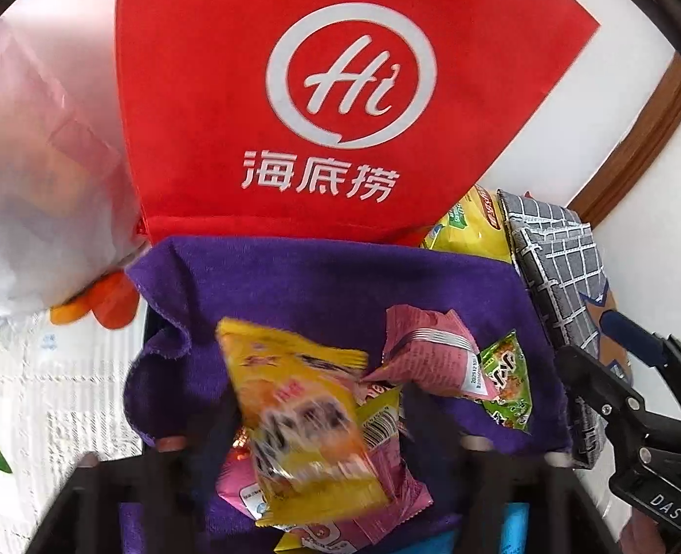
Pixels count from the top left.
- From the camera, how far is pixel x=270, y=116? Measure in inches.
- approximately 5.3 inches
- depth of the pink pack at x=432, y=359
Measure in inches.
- approximately 7.1 inches
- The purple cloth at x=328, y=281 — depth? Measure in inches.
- approximately 9.1 inches
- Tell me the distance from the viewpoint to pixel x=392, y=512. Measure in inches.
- approximately 4.2 inches
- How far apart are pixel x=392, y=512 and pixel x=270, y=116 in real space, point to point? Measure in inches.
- approximately 7.9 inches
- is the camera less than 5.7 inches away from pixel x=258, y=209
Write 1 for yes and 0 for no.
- 0
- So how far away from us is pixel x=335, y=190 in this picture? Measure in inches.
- approximately 7.3 inches
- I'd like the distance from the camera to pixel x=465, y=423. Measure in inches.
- approximately 8.2 inches
